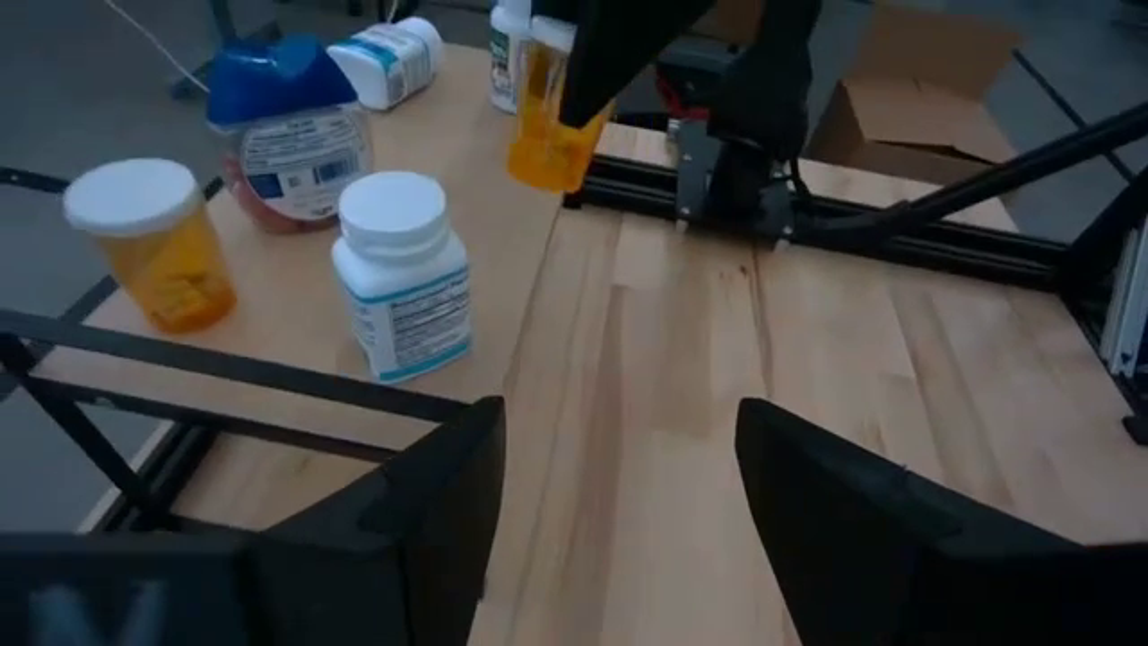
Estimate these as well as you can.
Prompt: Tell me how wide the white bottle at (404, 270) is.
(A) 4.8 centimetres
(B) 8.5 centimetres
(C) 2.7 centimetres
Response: A

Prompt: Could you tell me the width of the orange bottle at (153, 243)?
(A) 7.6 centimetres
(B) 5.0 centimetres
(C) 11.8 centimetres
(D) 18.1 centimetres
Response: B

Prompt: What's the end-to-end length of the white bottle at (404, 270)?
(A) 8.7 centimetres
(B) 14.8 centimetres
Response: A

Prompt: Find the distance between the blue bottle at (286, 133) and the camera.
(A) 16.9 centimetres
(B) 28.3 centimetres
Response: B

